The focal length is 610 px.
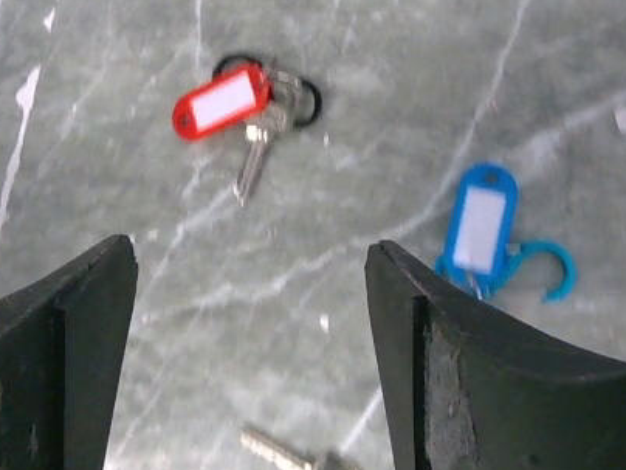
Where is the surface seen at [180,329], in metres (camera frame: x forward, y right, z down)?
(0.264, -0.057, 0.040)

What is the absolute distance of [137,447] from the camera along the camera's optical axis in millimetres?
266

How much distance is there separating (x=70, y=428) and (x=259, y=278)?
0.157m

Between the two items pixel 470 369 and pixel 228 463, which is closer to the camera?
pixel 470 369

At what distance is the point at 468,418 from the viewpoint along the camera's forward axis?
0.286ft

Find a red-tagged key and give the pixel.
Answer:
(223, 106)

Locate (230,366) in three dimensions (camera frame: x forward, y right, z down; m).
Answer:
(0.260, -0.035, 0.055)

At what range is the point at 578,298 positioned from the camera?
238mm

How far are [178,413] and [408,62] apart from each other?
176 mm

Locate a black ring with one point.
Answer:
(301, 103)

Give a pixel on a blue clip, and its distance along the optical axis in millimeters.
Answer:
(479, 230), 235 millimeters

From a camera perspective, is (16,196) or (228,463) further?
(16,196)

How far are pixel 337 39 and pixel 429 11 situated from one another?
0.040m

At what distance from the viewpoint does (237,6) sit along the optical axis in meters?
0.265

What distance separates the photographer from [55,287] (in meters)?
0.105

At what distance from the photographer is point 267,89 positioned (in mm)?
248

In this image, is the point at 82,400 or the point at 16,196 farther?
the point at 16,196

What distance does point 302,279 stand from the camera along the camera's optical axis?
25.6 centimetres

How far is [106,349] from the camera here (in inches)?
4.85

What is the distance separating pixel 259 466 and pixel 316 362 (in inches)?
1.91
